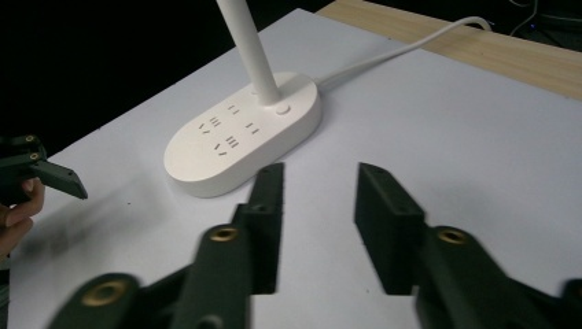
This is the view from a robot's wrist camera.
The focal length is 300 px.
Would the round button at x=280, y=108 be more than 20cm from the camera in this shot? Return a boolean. True
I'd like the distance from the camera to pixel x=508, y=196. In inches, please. 8.6in.
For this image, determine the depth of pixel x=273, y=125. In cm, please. 29.5cm.
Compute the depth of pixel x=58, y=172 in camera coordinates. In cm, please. 23.6cm.
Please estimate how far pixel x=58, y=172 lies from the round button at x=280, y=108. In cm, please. 19.8cm.
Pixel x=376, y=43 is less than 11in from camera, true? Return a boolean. False
